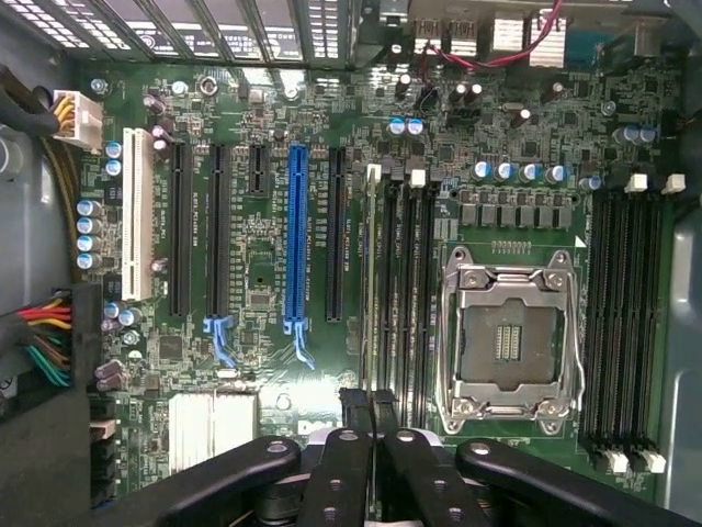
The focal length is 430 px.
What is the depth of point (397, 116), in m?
0.23
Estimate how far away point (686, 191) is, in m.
0.23
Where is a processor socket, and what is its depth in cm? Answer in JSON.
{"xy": [510, 365], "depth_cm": 23.5}
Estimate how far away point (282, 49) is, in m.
0.21
